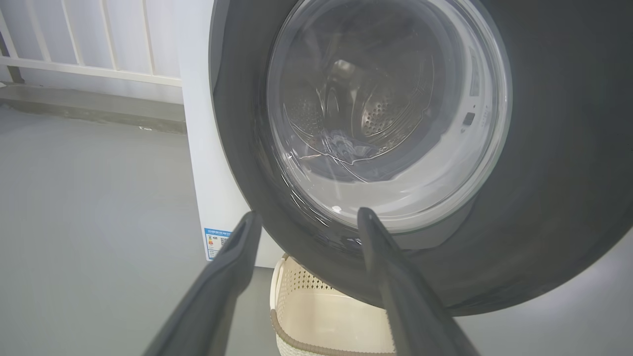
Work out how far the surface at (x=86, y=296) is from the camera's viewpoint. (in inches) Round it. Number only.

20

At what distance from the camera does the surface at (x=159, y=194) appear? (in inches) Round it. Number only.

33

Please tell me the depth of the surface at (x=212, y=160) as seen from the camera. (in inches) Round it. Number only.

18

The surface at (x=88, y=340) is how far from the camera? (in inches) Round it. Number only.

17

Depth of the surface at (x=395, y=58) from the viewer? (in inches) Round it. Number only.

15

